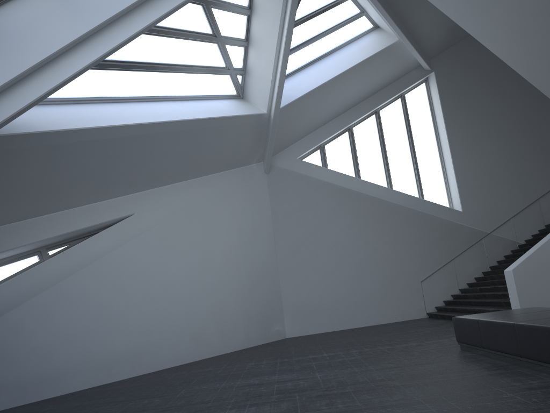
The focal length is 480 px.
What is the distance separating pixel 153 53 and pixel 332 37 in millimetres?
7468

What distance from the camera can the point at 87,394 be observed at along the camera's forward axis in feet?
27.9

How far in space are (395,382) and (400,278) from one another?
1125 cm

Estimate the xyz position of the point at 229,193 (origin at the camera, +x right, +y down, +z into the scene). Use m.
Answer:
(-1.40, -0.40, 14.53)

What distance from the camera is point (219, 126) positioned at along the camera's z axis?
1310cm

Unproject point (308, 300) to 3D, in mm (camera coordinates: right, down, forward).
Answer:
(1110, 3148, 15999)

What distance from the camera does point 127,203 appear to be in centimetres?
1135

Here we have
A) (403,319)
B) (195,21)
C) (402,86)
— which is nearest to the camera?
(195,21)

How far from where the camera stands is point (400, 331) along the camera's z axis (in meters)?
13.0

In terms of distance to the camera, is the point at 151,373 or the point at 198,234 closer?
the point at 151,373

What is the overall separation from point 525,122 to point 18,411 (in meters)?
20.4

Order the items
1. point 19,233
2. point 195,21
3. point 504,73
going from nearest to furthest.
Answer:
point 19,233 < point 195,21 < point 504,73

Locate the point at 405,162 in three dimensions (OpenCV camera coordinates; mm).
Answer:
(5184, -1735, 18880)

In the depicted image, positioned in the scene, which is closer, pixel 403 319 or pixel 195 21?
pixel 195 21

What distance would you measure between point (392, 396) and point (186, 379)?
4613mm

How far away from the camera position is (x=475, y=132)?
1931 centimetres

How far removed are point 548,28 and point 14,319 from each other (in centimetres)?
1192

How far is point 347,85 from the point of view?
16.9 meters

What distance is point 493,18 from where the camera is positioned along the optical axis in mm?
10814

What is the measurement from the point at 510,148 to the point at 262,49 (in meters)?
11.9

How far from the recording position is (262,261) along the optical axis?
15307 mm

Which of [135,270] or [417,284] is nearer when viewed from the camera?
[135,270]

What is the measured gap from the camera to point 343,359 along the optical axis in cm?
893
